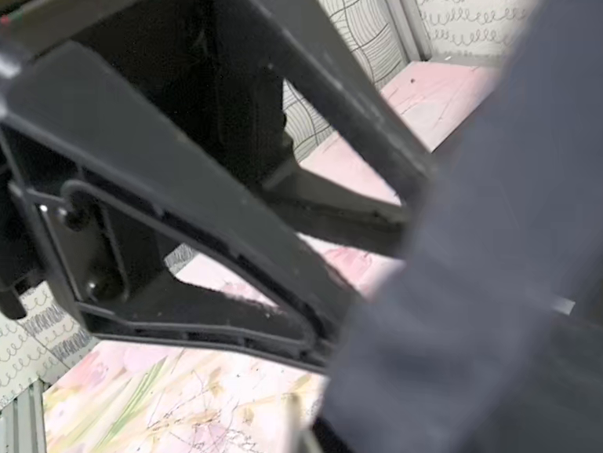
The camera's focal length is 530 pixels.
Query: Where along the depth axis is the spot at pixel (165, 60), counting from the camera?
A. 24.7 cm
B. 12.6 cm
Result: B
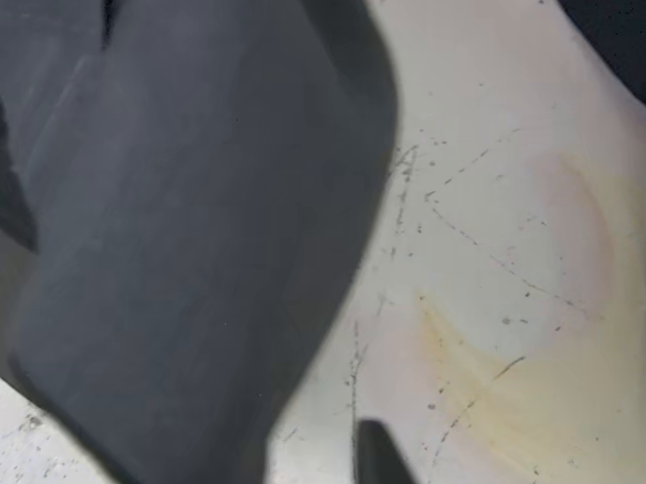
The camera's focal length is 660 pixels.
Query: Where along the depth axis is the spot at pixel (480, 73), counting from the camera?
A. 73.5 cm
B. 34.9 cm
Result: B
